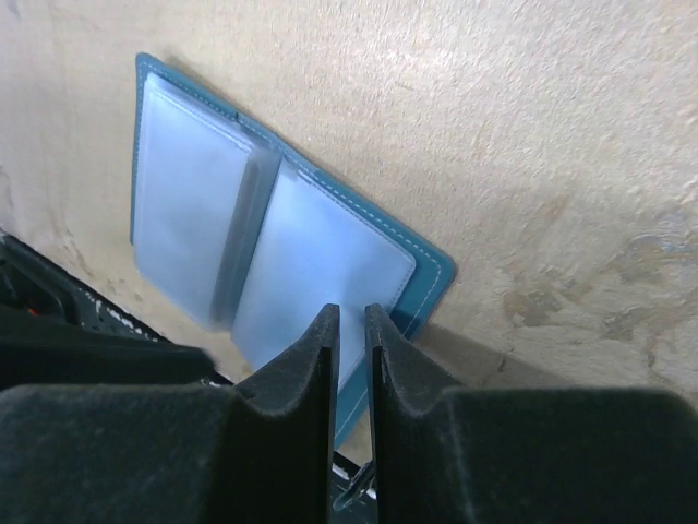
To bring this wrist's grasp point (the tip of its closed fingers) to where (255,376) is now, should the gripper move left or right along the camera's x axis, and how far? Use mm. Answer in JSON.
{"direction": "left", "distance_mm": 19}

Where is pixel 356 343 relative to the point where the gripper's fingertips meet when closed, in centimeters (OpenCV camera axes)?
(0.1, 1.2, 1.1)

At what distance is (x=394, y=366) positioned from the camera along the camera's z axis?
90 millimetres

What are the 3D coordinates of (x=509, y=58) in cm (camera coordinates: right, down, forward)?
(3.9, -5.2, 10.6)

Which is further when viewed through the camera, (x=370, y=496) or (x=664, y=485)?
(x=370, y=496)

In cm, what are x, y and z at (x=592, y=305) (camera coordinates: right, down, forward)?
(6.3, 1.0, 11.2)

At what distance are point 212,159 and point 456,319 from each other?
0.107 metres

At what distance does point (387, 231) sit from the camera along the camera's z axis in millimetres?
140

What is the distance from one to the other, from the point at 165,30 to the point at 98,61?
62 mm

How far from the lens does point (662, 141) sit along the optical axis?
94mm

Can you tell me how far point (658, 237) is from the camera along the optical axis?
9.9 cm

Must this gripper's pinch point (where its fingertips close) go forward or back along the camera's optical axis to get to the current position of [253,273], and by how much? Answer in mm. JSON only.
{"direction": "forward", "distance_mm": 31}

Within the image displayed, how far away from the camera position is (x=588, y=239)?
4.27 inches

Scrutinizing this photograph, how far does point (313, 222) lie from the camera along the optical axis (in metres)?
0.154

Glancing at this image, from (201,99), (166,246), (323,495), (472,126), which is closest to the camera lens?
(323,495)

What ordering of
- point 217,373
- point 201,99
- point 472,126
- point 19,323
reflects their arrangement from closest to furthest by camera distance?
point 472,126 → point 19,323 → point 201,99 → point 217,373

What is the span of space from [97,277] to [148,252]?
12.6cm

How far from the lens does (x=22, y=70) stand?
0.270 meters

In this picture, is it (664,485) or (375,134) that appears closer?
(664,485)

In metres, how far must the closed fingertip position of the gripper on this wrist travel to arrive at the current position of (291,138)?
0.067

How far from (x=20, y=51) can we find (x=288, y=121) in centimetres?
22.9

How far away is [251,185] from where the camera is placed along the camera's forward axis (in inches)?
6.20

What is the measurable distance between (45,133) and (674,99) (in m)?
0.335

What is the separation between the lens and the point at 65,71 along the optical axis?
238 mm

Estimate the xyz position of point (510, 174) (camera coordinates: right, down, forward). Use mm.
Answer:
(42, -25, 115)

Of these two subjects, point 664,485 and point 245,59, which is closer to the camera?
point 664,485

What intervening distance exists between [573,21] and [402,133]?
0.167ft
